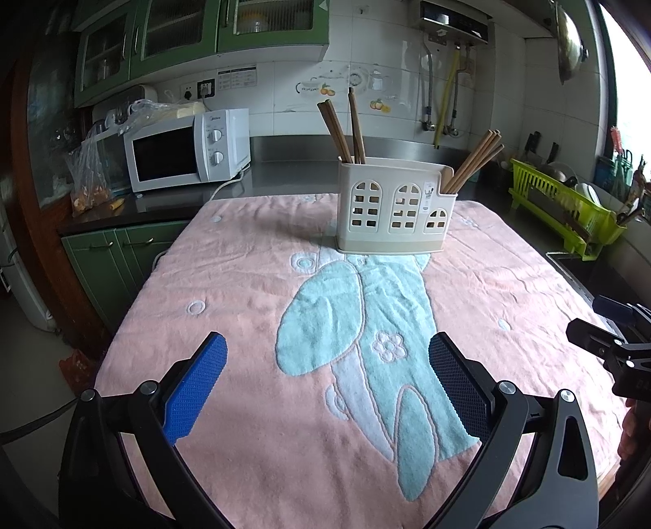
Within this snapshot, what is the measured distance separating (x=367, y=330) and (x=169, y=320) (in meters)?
0.241

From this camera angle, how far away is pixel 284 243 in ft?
1.367

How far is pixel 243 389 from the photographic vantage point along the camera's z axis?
20.3 centimetres

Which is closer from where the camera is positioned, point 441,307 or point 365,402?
point 365,402

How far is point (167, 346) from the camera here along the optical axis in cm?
23.0

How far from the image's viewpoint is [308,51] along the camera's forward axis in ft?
2.144

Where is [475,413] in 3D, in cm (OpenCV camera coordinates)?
(4.8, 4.9, 6.0)

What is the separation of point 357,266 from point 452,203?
189 mm

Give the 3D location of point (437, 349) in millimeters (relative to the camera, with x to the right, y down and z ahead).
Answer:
(49, 38, 99)

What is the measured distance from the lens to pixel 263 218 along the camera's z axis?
19.62 inches

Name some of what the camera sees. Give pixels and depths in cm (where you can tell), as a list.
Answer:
- white microwave (183, 150): 67.0 cm
- cream utensil holder (396, 207): 35.8 cm
- green dish rack (570, 207)

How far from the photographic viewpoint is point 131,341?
225mm

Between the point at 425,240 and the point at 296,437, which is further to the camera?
the point at 425,240

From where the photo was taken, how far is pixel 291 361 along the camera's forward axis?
234 mm

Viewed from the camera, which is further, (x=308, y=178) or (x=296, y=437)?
(x=308, y=178)

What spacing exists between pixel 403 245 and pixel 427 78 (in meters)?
1.030

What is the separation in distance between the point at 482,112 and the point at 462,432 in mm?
1314

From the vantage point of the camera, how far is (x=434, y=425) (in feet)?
0.580
